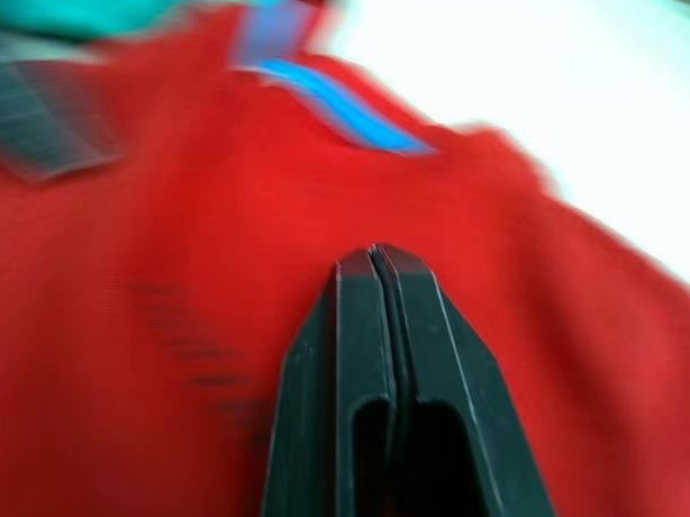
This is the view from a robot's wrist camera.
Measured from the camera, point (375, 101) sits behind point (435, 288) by 8.5 centimetres.
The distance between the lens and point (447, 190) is 12.4 centimetres.
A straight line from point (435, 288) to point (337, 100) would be 9.8 centimetres long.
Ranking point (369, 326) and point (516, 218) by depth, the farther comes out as point (516, 218).
